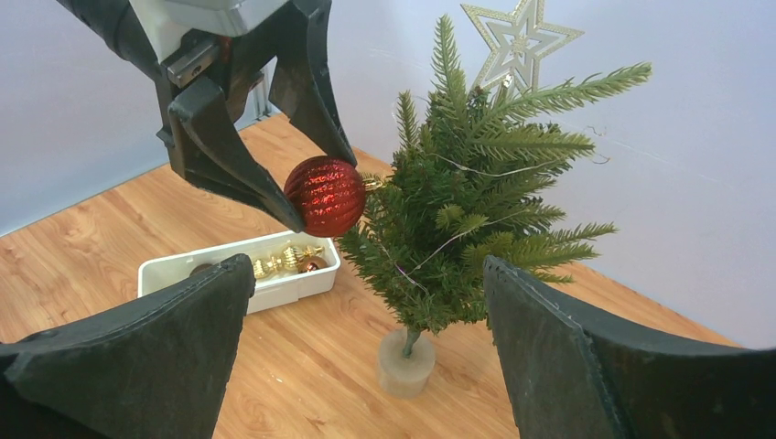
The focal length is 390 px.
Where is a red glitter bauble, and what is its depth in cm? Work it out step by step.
Position in the image: (324, 189)
Opposite edges: (309, 159), (346, 229)
Span in pixels = √((346 − 309)² + (229 − 159)²) = 79 px
Real span ≈ 5.3 cm
Distance = focal length × real span ÷ span in pixels = 390 × 5.3 ÷ 79 = 26.2 cm
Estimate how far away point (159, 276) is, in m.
0.562
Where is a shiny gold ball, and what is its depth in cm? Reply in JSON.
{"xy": [314, 262], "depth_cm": 60.3}
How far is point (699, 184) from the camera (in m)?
0.546
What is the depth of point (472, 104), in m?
0.255
